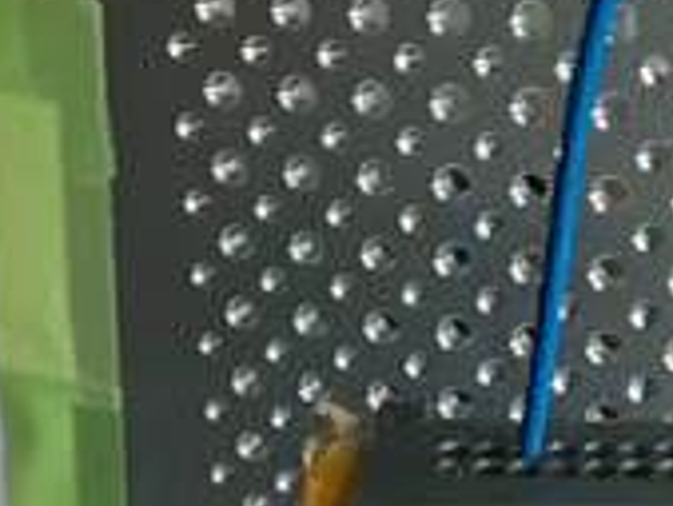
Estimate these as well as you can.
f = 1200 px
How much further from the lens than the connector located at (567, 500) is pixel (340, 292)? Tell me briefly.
0.201 metres behind.
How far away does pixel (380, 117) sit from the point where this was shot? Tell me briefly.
Roughly 0.301 metres from the viewpoint.
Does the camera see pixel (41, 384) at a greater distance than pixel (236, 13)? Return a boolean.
True
